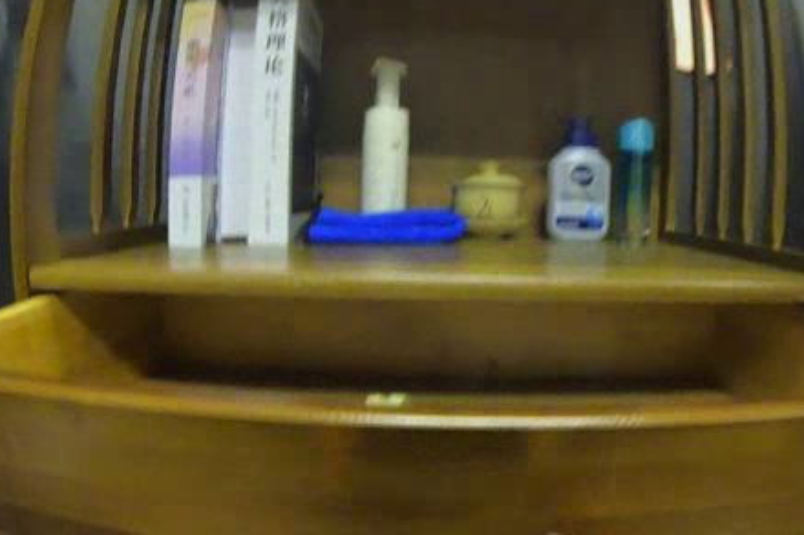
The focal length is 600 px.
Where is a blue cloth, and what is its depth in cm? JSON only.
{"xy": [384, 225], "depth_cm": 49.9}
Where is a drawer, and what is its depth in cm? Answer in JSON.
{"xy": [441, 488], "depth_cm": 15.5}
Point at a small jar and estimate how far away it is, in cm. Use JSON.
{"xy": [492, 201], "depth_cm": 56.5}
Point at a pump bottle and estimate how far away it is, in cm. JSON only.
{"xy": [384, 139], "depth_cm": 53.7}
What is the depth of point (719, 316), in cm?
47.5
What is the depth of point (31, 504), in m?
0.16
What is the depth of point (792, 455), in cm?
15.7
